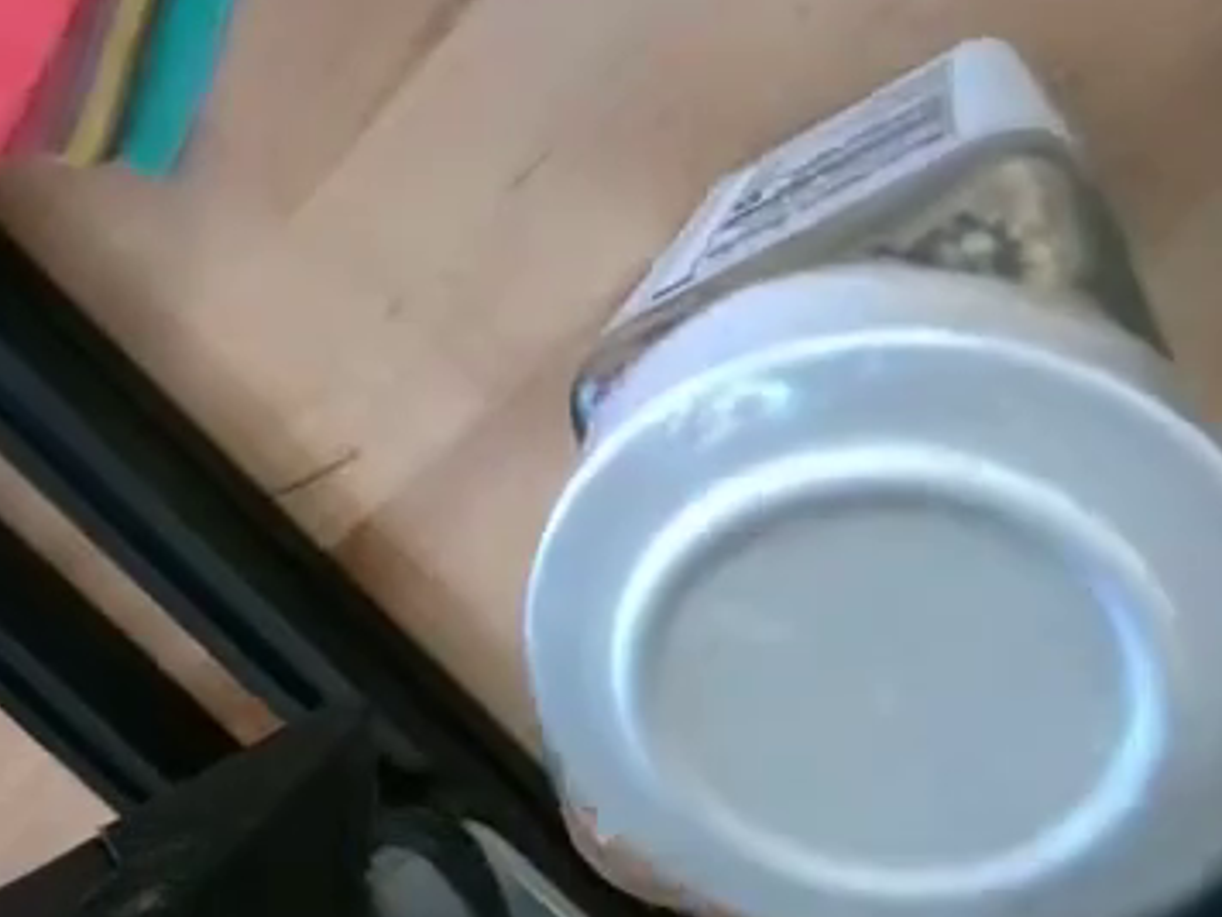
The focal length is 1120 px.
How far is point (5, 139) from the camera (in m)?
0.162
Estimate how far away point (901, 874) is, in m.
0.063
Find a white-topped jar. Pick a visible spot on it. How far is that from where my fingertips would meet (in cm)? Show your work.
Where the fingertips would meet: at (653, 748), depth ≈ 11.0 cm
White-topped jar: at (928, 626), depth ≈ 5.7 cm
Ahead = object depth − fingertip depth = 5.7 − 11.0 = -5.3 cm
Right of the fingertips ≈ 0.9 cm
Down from the fingertips ≈ -1.5 cm
Straight-line distance = √(ahead² + right² + down²) = √((-5.3)² + 0.9² + (-1.5)²) = 5.6 cm
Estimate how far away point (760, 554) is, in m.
0.057
